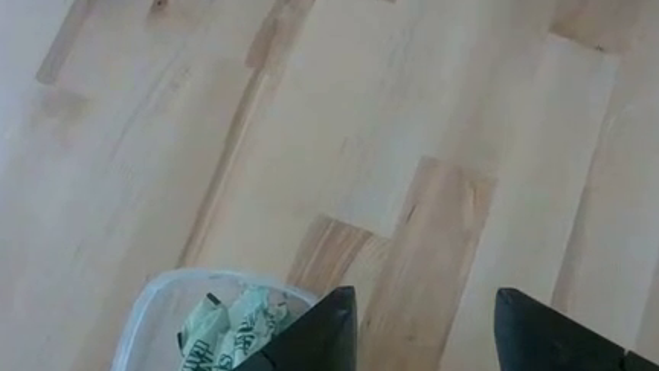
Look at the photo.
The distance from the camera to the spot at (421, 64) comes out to 275 mm.
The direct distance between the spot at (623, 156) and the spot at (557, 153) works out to 35 mm.
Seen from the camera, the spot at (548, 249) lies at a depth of 242 mm.
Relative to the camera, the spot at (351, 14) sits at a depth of 287 mm.
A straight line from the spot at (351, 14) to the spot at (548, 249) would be 169 mm long.
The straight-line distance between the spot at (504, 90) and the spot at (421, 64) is 47 mm.
